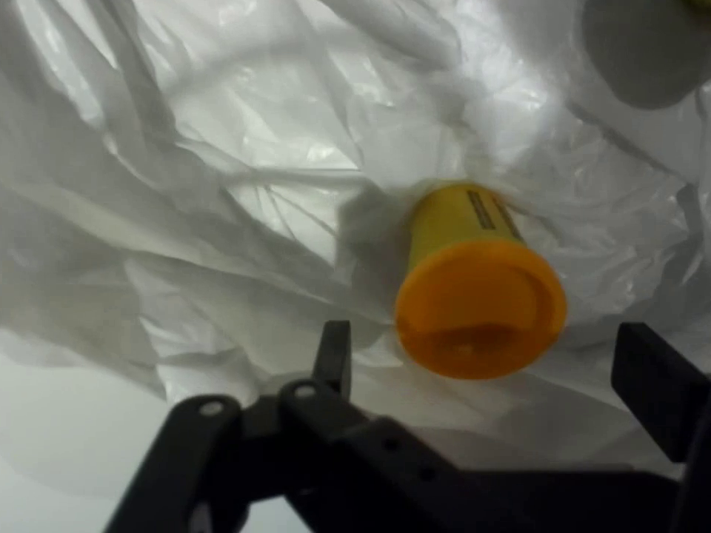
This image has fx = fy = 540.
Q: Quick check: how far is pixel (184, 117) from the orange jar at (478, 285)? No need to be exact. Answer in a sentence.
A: In the real scene, pixel (184, 117) and the orange jar at (478, 285) are separated by 11 cm, point to point.
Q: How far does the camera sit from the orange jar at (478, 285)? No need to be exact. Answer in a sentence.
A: The estimated depth of the orange jar at (478, 285) from the camera is 16 cm.
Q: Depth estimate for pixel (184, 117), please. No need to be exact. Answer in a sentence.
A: The camera is separated from pixel (184, 117) by 18 cm.
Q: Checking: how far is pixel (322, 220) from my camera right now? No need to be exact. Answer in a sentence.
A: The estimated depth of pixel (322, 220) from the camera is 19 cm.
